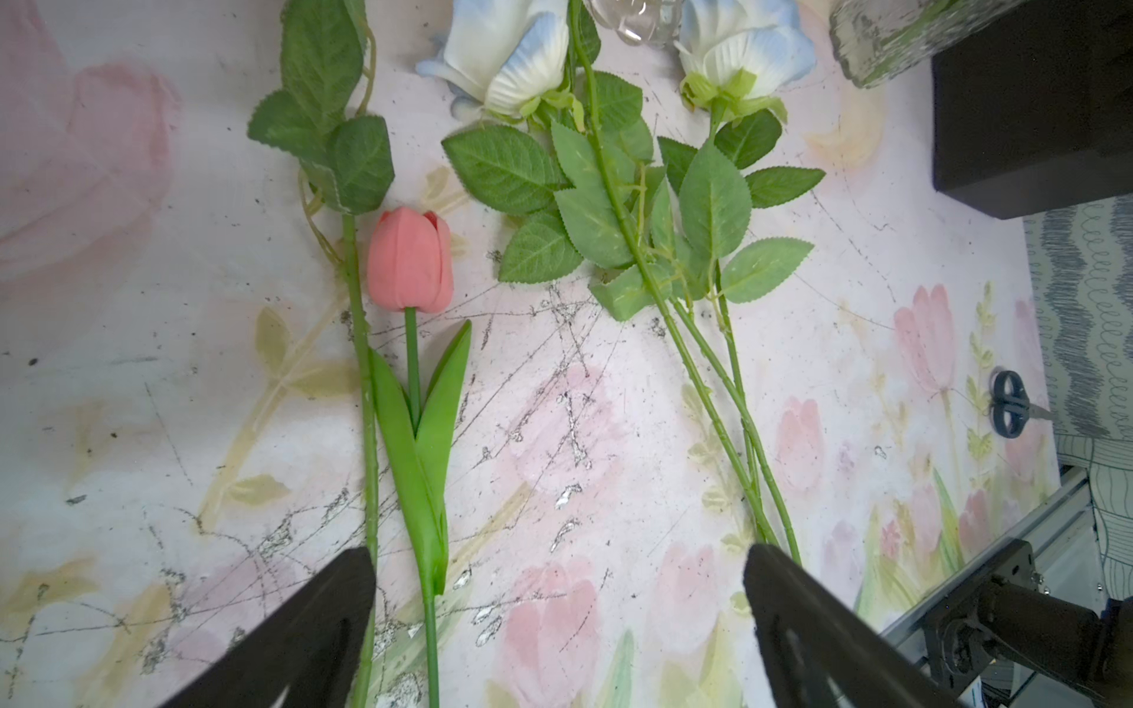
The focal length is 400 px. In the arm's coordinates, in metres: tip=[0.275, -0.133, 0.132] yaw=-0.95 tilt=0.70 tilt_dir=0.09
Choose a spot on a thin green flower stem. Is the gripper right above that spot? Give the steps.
Thin green flower stem: at (682, 313)
Spot straight below the gripper: (468, 477)
Offset right in the image ≈ 0.123 m
Offset up in the image ≈ 0.084 m
Image right, in the arm's axes = (cos(yaw), sin(yaw)) = (cos(-0.95), sin(-0.95)) = (0.582, -0.813)
Image up, in the arm's axes = (-sin(yaw), cos(yaw)) = (0.813, 0.582)
Move = offset right × image right + offset up × image up = 0.123 × (0.582, -0.813) + 0.084 × (0.813, 0.582) = (0.140, -0.051) m
New position = tip + move = (0.275, -0.133) + (0.140, -0.051) = (0.415, -0.184) m
Distance to move = √(0.140² + (-0.051)²) = 0.149 m
Lined up (within 0.02 m)? 0.149 ≥ 0.02, so no
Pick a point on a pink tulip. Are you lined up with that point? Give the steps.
Pink tulip: at (411, 244)
Spot straight below the gripper: (468, 477)
Offset right in the image ≈ -0.033 m
Offset up in the image ≈ 0.097 m
Image right, in the arm's axes = (cos(yaw), sin(yaw)) = (cos(-0.95), sin(-0.95)) = (0.582, -0.813)
Image up, in the arm's axes = (-sin(yaw), cos(yaw)) = (0.813, 0.582)
Move = offset right × image right + offset up × image up = -0.033 × (0.582, -0.813) + 0.097 × (0.813, 0.582) = (0.060, 0.083) m
New position = tip + move = (0.275, -0.133) + (0.060, 0.083) = (0.335, -0.050) m
Distance to move = √(0.060² + 0.083²) = 0.102 m
Lined up (within 0.02 m)? 0.102 ≥ 0.02, so no
